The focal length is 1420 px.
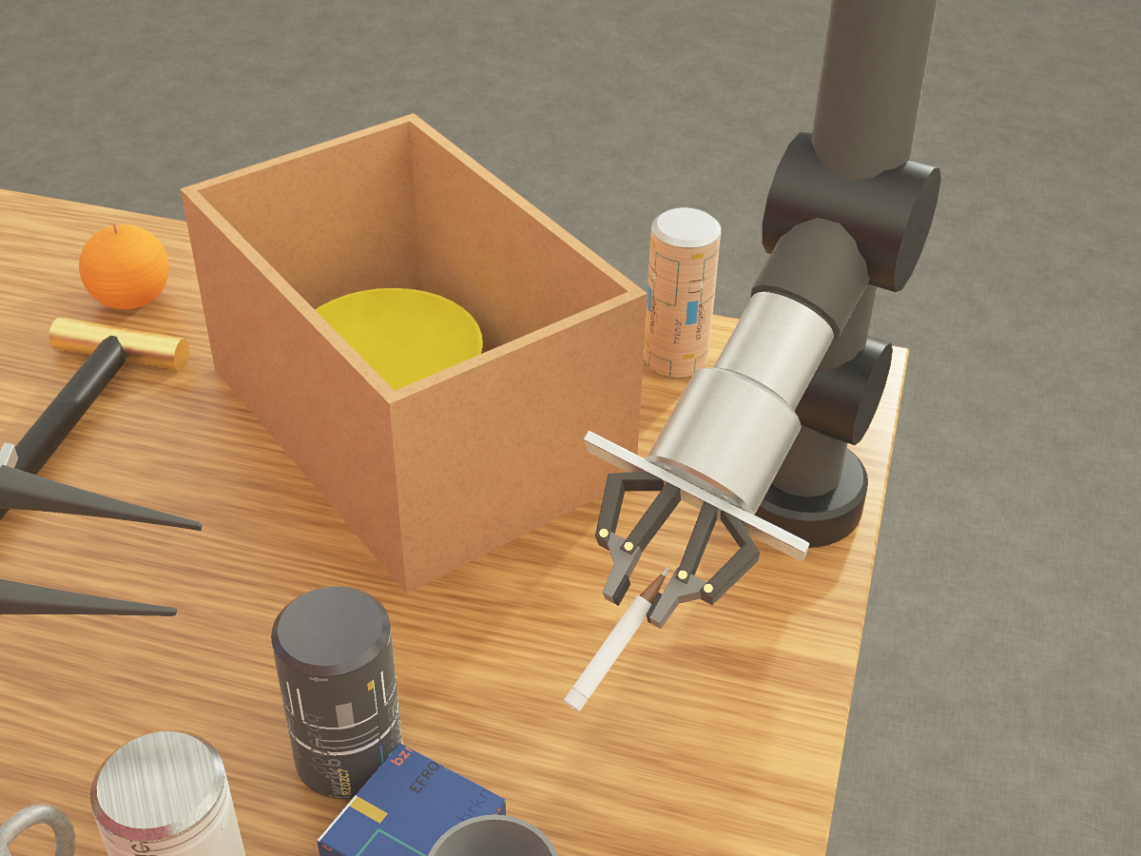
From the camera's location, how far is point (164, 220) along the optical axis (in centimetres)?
132.0

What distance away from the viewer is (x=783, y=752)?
0.878 metres

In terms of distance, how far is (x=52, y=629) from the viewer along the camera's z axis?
0.944 m

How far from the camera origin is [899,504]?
2404 millimetres

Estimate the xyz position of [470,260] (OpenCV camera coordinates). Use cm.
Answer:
(-8.0, -13.4, 113.0)

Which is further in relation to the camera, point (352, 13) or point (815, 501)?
point (352, 13)

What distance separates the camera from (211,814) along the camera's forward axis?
2.320 feet

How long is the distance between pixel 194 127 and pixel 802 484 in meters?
2.666

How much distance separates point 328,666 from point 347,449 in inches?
8.74

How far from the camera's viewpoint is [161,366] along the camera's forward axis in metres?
1.143

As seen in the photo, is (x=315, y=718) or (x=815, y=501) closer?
(x=315, y=718)

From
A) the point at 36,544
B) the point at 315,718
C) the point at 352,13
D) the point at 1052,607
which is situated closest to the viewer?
the point at 315,718

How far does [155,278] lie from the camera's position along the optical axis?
1.188 metres

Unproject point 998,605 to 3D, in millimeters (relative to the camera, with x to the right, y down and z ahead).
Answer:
(675, 279, 2235)

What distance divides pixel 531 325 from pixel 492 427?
0.575 feet

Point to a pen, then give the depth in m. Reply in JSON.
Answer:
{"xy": [613, 646], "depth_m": 0.741}

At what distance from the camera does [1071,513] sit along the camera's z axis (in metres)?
2.395

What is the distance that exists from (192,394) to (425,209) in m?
0.239
